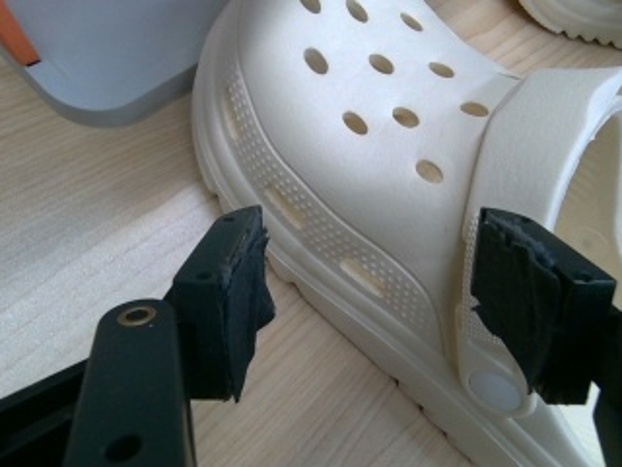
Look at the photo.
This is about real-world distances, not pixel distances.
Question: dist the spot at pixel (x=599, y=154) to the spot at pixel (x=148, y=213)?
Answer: Roughly 167mm.

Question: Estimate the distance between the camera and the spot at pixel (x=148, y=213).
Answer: Roughly 168mm.

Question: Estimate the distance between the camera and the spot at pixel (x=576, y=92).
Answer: Roughly 111mm.

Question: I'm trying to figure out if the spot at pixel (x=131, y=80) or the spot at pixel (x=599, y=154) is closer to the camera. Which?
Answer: The spot at pixel (x=599, y=154).

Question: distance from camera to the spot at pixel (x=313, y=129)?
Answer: Roughly 132mm.

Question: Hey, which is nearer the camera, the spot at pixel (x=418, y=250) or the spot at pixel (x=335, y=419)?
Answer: The spot at pixel (x=418, y=250).

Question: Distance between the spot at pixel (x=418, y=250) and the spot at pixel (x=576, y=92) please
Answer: Roughly 61mm.

